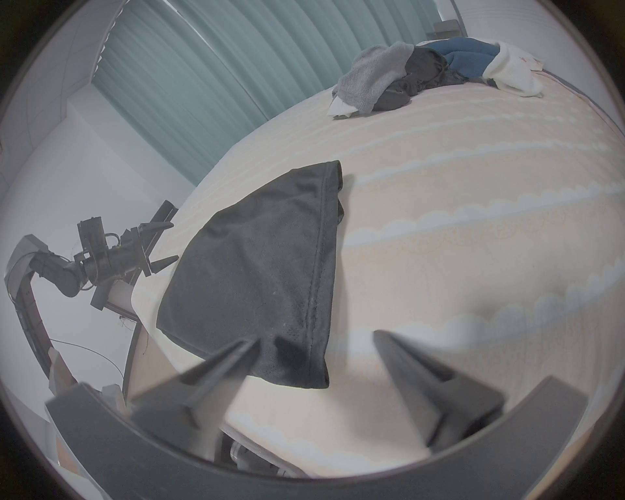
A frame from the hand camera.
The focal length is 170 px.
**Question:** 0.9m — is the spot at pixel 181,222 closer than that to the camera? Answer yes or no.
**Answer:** yes

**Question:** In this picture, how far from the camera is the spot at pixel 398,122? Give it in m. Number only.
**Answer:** 0.196

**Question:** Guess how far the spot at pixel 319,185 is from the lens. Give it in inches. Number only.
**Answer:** 6.3

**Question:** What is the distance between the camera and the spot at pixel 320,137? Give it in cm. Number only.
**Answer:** 29.3

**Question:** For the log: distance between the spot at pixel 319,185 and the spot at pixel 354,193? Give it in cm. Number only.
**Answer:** 3.6

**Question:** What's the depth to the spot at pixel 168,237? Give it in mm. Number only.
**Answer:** 613

